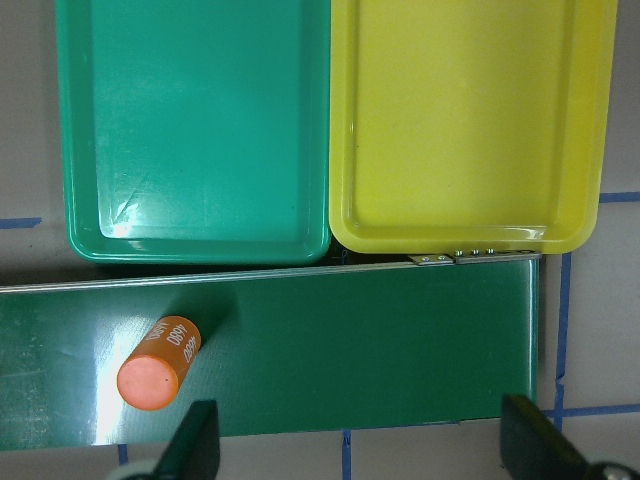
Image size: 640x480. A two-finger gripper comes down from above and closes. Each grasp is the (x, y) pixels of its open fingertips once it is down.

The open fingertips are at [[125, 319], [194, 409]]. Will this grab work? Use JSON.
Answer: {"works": true}

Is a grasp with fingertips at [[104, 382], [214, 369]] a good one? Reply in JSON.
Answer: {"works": true}

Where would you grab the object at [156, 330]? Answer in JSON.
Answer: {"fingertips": [[120, 343], [195, 389]]}

